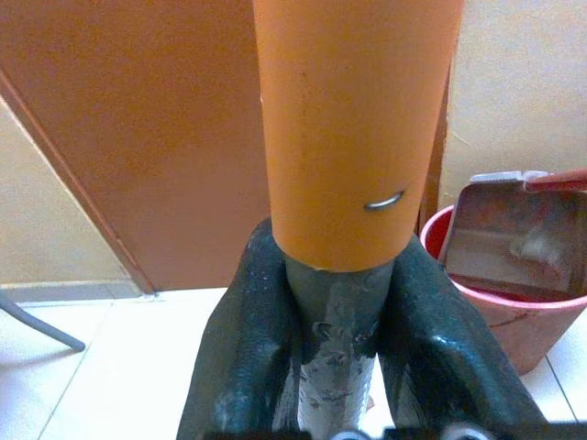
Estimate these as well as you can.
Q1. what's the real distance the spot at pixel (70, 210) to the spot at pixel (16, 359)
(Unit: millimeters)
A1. I get 470 mm.

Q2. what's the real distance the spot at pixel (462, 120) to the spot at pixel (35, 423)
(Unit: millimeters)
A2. I get 1157 mm.

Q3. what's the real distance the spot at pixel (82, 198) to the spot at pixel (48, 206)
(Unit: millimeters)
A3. I get 108 mm.

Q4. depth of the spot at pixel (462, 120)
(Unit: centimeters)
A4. It's roughly 69.8 cm from the lens.

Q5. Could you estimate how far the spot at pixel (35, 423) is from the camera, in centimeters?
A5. The depth is 87.2 cm.

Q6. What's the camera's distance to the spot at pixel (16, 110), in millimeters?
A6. It's 741 mm away.

